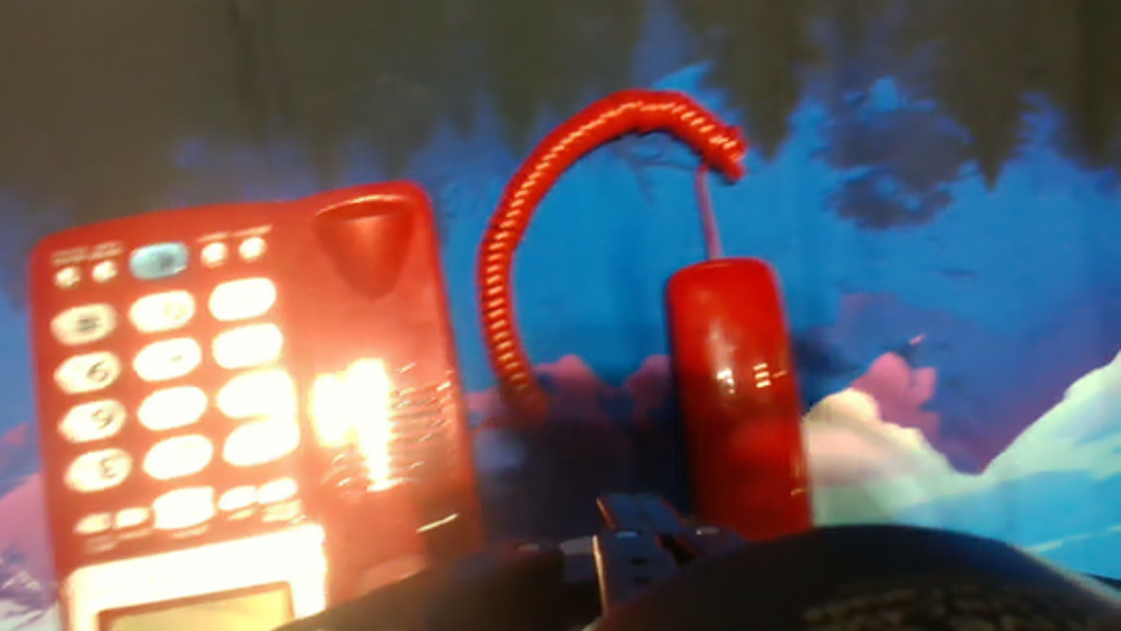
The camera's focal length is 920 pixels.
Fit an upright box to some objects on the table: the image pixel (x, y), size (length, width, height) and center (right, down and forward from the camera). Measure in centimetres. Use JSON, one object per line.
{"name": "red telephone handset", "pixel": [732, 363], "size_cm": [18.6, 12.1, 3.0], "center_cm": [3.0, 0.3, 39.2]}

